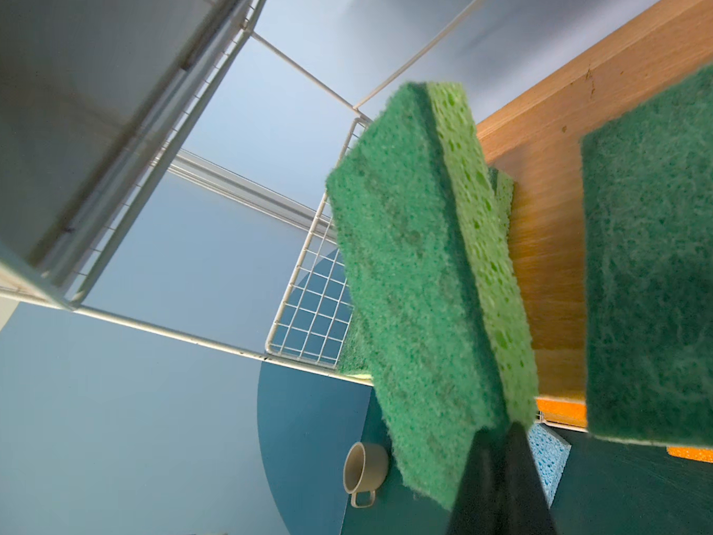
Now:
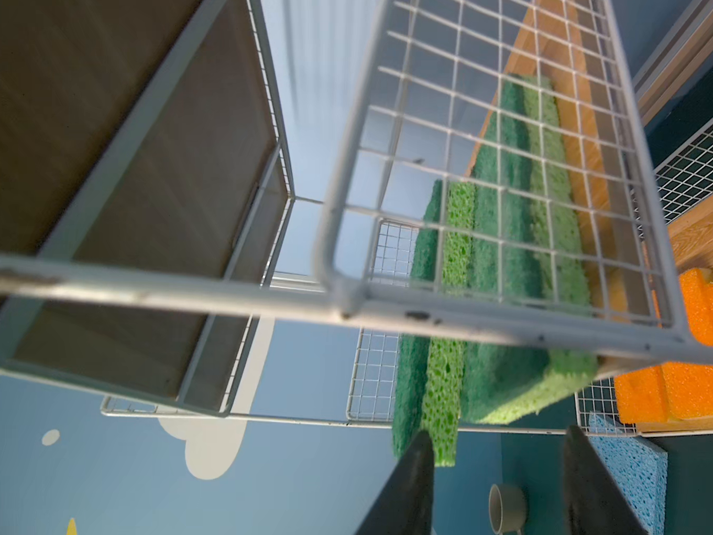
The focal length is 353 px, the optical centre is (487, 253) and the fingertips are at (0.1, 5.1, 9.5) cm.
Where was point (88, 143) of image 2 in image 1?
out of view
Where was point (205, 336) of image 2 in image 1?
[103, 184]
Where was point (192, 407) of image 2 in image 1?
[44, 283]
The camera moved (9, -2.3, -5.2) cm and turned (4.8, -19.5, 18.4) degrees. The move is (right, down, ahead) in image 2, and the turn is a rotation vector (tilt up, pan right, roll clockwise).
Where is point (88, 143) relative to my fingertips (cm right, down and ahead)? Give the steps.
Match in image 1: out of view, so can't triangulate
Depth by eye ≈ 11.5 cm
Right of the camera ≈ -13.1 cm
Down from the camera ≈ -3.3 cm
Offset = (right, down, depth) - fingertips = (-13.1, -3.3, 11.5) - (0.1, 5.1, 9.5) = (-13.2, -8.4, 2.0) cm
Is that point where the fingertips would close? no
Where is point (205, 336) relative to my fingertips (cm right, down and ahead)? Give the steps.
Match in image 1: (103, 184)
Lens distortion: small
With the camera's turn undone = (103, 184) rotated by (-4.8, 19.5, -18.4) degrees = (301, 305)
Disparity in x = 301 - 205 = 96 px
Pixels from centre = 301 - 487 = -186 px
Depth = (focal length × move right - pixels from centre × move ahead) / disparity = (353 × 9 - (-186) × (-5.2)) / 96 = (3177 - 967.2) / 96 = 2209.8 / 96 = 23.0 cm
Right of the camera ≈ -18.5 cm
Down from the camera ≈ 5.1 cm
Offset = (right, down, depth) - fingertips = (-18.5, 5.1, 23.0) - (0.1, 5.1, 9.5) = (-18.6, 0.0, 13.5) cm
Is that point where the fingertips would close? no
